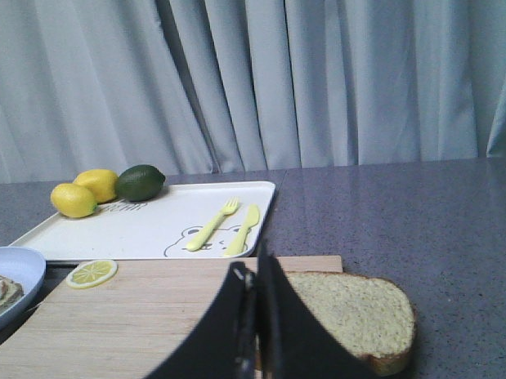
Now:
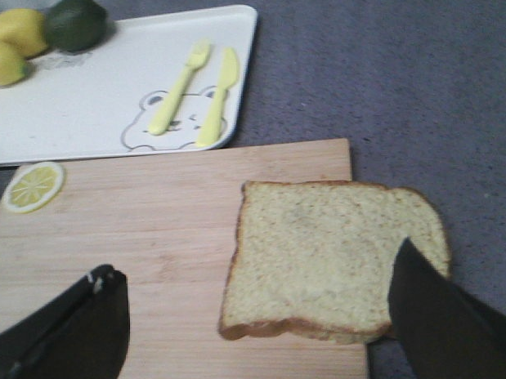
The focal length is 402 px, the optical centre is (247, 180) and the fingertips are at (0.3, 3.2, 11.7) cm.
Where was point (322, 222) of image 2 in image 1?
[318, 294]
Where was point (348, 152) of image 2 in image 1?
[341, 263]
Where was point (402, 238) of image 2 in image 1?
[379, 306]
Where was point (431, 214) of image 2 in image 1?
[400, 294]
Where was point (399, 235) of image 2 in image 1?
[377, 304]
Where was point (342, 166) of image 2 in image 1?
[335, 269]
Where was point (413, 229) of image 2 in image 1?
[387, 302]
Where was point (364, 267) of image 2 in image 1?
[349, 321]
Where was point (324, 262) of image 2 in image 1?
[319, 316]
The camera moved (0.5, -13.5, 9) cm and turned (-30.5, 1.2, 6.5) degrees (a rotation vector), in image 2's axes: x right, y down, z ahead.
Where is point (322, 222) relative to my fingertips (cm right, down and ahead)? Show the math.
In image 1: (318, 294)
Lens distortion: small
Without the rotation = (318, 294) rotated by (30.5, -1.2, -6.5) degrees = (309, 67)
Disparity in y = 67 − 222 = -155 px
Pixels from centre = 67 − 180 = -113 px
Depth = (focal length × move down − pixels from centre × move ahead) ÷ disparity = (402 × (-13.5) − (-113) × 9) ÷ (-155) = (-5427 − (-1017)) ÷ (-155) = -4410 ÷ (-155) = 28.5 cm
Right of the camera = (x − centre x) × depth ÷ focal length = (322 − 247) × 28.5 ÷ 402 = 5.3 cm
Down from the camera = (y − centre y) × depth ÷ focal length = (222 − 180) × 28.5 ÷ 402 = 3.0 cm
From the fingertips = (right, down, depth) − fingertips = (5.3, 3.0, 28.5) − (0.3, 3.2, 11.7) = (5.0, -0.2, 16.8) cm
Between the fingers? no
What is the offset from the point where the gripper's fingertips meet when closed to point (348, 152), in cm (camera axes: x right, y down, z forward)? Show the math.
In image 1: (341, 263)
Lens distortion: small
Without the rotation = (341, 263) rotated by (30.5, -1.2, -6.5) degrees = (332, 32)
Disparity in y = 32 − 152 = -120 px
Pixels from centre = 32 − 180 = -148 px
Depth = (focal length × move down − pixels from centre × move ahead) ÷ disparity = (402 × (-13.5) − (-148) × 9) ÷ (-120) = (-5427 − (-1332)) ÷ (-120) = -4095 ÷ (-120) = 34.1 cm
Right of the camera = (x − centre x) × depth ÷ focal length = (348 − 247) × 34.1 ÷ 402 = 8.6 cm
Down from the camera = (y − centre y) × depth ÷ focal length = (152 − 180) × 34.1 ÷ 402 = -2.4 cm
From the fingertips = (right, down, depth) − fingertips = (8.6, -2.4, 34.1) − (0.3, 3.2, 11.7) = (8.3, -5.6, 22.4) cm
Between the fingers? no
